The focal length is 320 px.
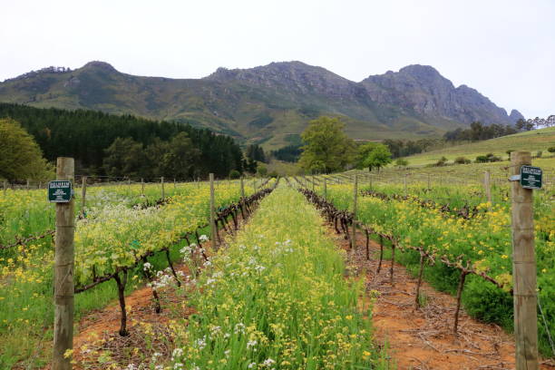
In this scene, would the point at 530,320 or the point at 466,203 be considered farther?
the point at 466,203

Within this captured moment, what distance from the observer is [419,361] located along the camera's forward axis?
13.5 ft

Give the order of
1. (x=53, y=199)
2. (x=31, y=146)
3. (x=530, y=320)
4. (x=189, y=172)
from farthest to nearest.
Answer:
(x=189, y=172)
(x=31, y=146)
(x=53, y=199)
(x=530, y=320)

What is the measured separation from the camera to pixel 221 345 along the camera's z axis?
326 centimetres

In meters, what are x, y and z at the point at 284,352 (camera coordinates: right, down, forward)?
(0.07, 1.68, 3.24)

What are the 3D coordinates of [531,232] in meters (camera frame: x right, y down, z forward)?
(2.46, 0.46, 3.13)

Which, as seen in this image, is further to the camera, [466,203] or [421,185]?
[421,185]

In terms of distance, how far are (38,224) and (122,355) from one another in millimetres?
8969

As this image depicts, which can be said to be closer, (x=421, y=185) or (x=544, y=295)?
(x=544, y=295)

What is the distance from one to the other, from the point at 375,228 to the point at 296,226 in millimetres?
2692

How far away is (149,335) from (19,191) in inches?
784

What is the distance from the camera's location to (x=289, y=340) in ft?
12.4

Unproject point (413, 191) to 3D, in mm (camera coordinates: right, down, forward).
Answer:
(9167, 460, 21859)

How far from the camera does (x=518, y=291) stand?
313 cm

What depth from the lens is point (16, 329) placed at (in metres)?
4.75

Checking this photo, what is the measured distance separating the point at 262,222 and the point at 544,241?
798cm

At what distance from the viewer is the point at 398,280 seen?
7.40 meters

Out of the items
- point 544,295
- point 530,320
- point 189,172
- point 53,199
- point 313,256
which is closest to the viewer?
point 530,320

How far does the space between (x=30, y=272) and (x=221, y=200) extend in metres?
10.5

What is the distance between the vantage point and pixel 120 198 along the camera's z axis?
16.5m

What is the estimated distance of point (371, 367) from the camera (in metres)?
3.68

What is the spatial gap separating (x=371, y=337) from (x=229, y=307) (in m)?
1.84

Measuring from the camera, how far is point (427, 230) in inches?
319
